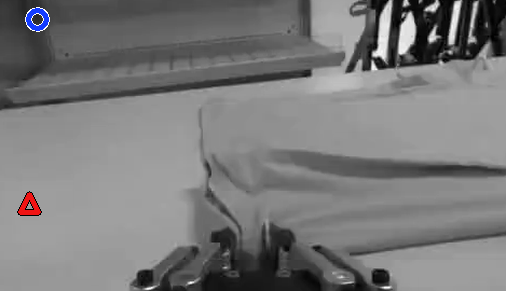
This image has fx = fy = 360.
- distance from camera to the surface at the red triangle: 0.25 metres
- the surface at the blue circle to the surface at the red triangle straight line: 1.10 metres
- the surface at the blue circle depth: 1.11 metres
